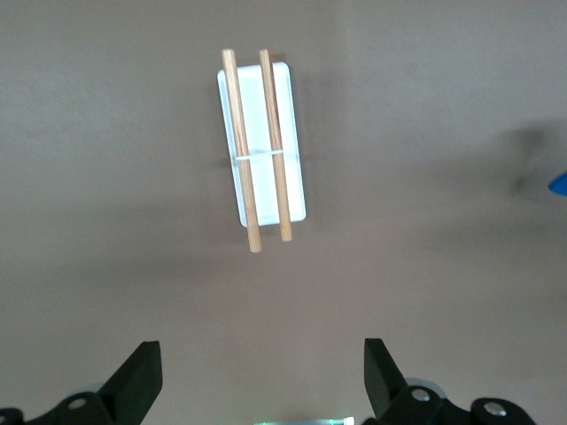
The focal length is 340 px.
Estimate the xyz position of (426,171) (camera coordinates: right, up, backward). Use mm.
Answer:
(223, 72, -545)

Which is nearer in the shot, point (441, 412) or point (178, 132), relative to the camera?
point (441, 412)

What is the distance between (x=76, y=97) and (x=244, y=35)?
26.8 cm

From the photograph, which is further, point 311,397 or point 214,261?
point 311,397

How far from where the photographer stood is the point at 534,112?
1.727 feet

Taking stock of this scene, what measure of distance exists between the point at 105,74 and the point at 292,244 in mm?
385

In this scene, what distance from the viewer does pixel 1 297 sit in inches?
22.86

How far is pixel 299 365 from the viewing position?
62.1cm

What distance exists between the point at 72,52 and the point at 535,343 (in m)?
0.906

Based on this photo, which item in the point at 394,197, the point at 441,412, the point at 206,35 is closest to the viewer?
the point at 441,412

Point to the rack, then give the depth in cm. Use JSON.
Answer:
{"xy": [261, 145], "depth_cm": 50.3}

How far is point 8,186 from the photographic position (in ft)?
1.771

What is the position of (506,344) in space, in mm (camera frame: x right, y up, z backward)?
(399, -233, -617)

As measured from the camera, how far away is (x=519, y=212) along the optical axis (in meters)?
0.562

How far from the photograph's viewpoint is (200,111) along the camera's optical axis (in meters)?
0.520

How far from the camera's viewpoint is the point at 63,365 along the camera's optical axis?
0.612m

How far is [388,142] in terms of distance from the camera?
53.3 centimetres

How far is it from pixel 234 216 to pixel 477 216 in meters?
0.399
